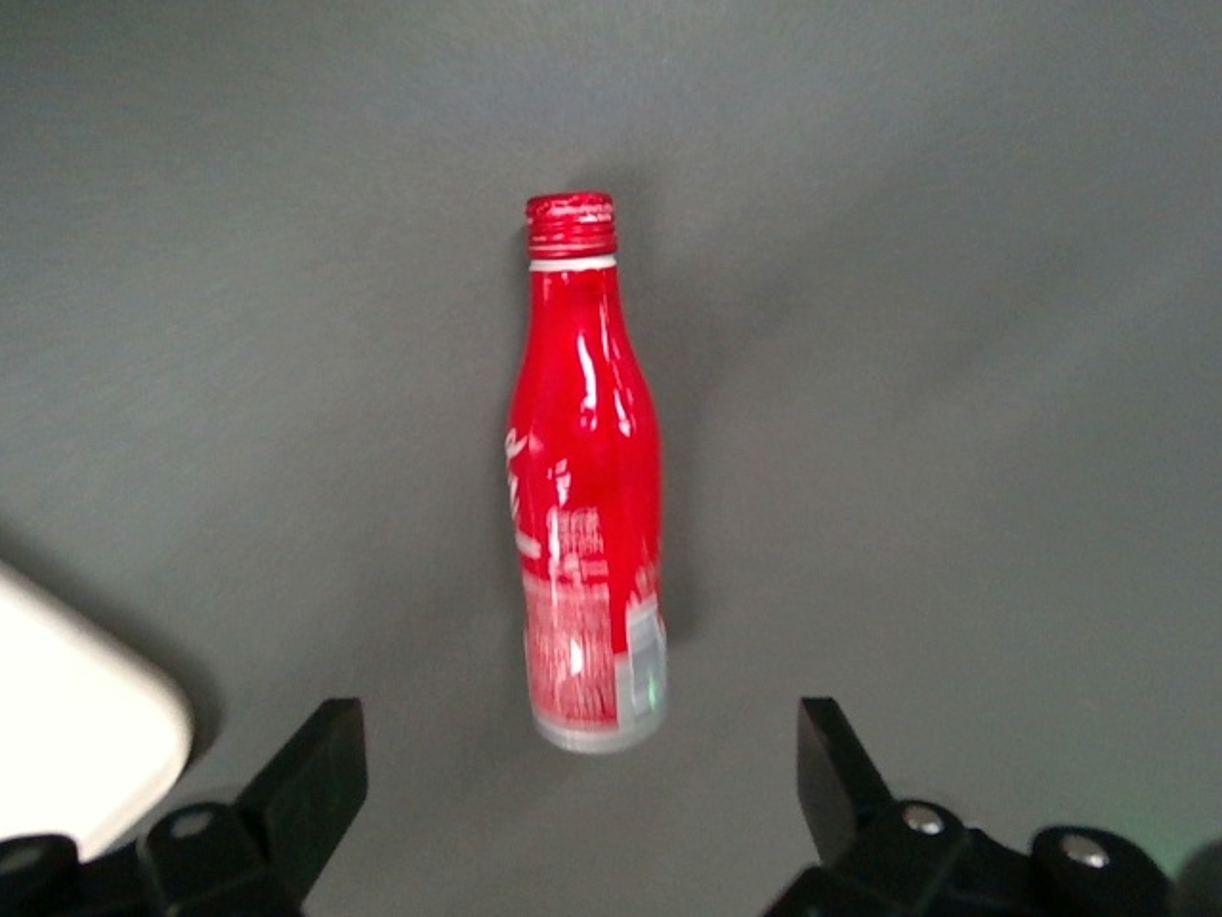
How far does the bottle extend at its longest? The longest measurement of the bottle is around 178 mm.
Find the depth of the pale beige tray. The pale beige tray sits 261 mm from the camera.
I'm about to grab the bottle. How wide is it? A gripper closing on the bottle needs an opening of about 49 mm.
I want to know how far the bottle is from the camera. The bottle appears at a camera distance of 227 mm.
